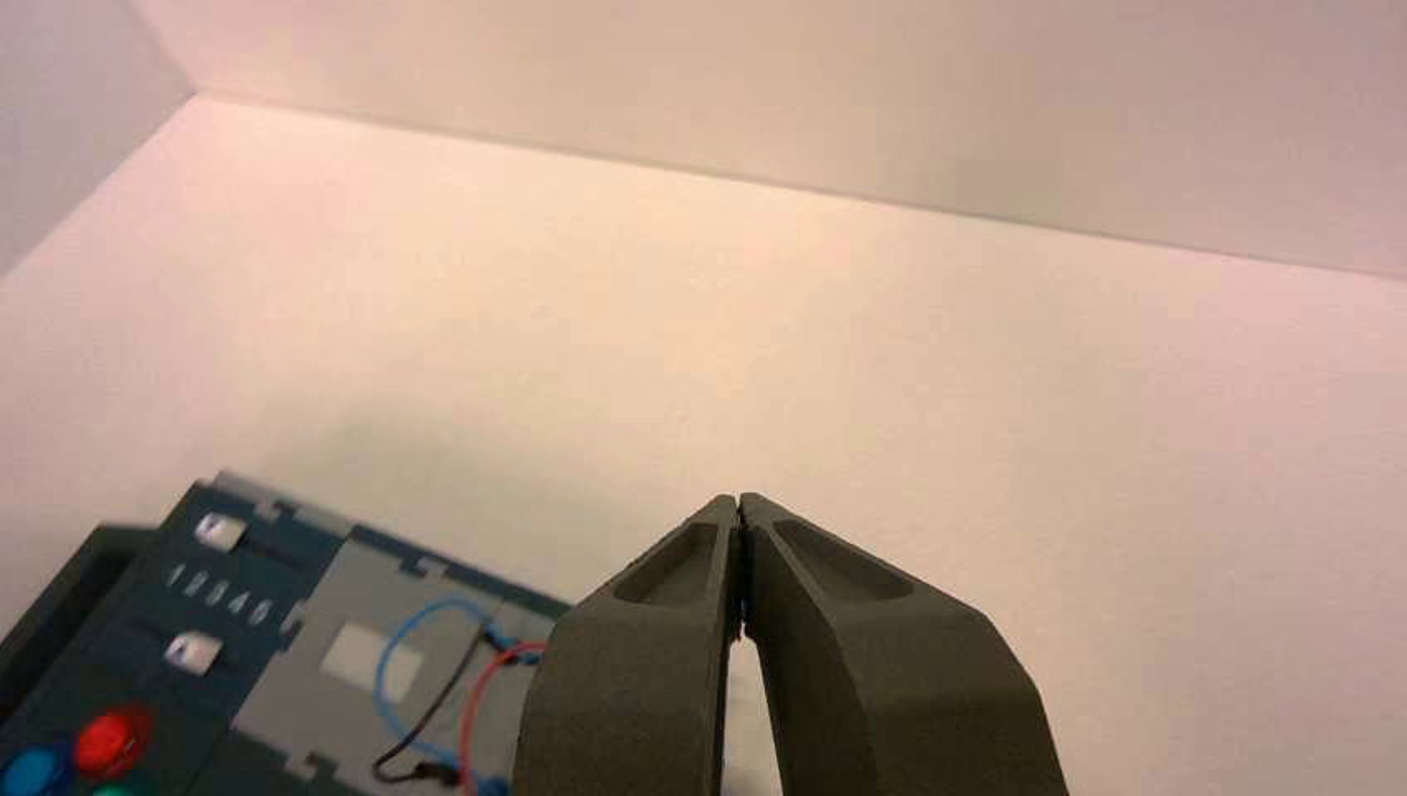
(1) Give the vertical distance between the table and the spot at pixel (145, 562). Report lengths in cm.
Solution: ~8.7 cm
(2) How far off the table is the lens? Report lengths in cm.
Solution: ~43.3 cm
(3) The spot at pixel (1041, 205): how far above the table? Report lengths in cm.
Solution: ~2.0 cm
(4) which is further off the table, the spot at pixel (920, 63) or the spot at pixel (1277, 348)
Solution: the spot at pixel (920, 63)
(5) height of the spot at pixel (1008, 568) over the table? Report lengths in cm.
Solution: ~0.0 cm
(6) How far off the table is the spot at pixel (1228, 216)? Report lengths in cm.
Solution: ~3.5 cm
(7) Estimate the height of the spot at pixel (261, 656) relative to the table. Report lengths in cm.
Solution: ~8.6 cm
